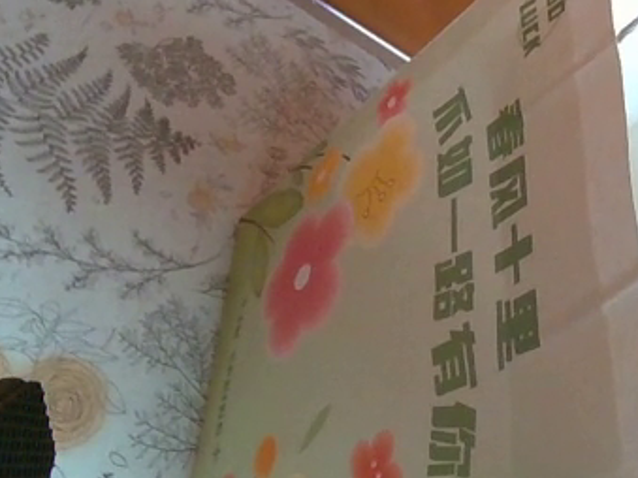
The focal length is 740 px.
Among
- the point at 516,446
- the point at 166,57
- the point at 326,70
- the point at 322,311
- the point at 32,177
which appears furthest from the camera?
the point at 326,70

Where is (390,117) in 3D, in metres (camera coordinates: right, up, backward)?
(0.030, 0.051, -0.305)

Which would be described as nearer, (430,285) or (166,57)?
(430,285)

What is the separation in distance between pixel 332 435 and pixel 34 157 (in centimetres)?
21.6

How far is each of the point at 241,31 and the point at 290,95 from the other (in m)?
0.054

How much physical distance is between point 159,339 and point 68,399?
0.051 meters

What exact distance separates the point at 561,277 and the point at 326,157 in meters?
0.182

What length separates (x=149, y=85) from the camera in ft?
1.411

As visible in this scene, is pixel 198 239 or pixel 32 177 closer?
pixel 32 177

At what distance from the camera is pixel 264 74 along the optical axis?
483 mm

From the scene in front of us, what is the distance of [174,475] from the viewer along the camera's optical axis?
0.357 metres

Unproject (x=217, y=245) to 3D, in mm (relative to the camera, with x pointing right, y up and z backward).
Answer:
(-55, -3, -415)

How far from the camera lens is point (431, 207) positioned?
0.831 ft

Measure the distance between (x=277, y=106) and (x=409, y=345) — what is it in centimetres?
27.6

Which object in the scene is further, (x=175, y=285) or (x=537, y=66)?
(x=175, y=285)

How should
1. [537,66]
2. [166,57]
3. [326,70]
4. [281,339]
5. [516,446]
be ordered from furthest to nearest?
[326,70] > [166,57] > [281,339] > [537,66] > [516,446]

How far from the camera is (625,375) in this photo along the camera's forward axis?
156 millimetres

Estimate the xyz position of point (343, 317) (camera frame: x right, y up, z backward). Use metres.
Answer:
(0.010, -0.029, -0.280)

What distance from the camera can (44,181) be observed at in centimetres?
37.4

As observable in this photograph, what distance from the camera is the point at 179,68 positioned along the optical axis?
1.464 feet

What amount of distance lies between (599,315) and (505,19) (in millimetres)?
127

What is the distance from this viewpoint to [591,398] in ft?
0.537

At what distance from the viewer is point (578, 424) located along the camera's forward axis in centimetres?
16.5
